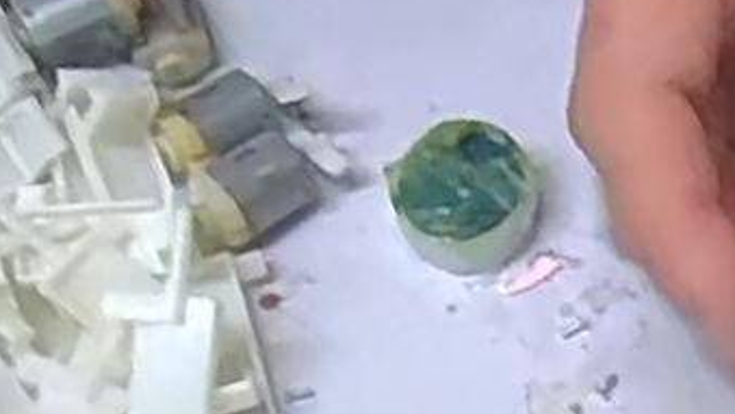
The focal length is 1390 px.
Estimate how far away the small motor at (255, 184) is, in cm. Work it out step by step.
Endpoints: (195, 231), (316, 169)
Physical size ≈ 3.2 cm
Apparent size = sqrt((316 - 195)^2 + (231 - 169)^2) = 136 px
Depth = focal length * physical size / apparent size = 1390 * 3.2 / 136 = 32.7 cm
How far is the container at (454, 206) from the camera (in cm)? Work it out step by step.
Endpoints: (463, 117), (463, 276)
Physical size ≈ 3.7 cm
Apparent size = 276 - 117 = 159 px
Depth = focal length * physical size / apparent size = 1390 * 3.7 / 159 = 32.3 cm
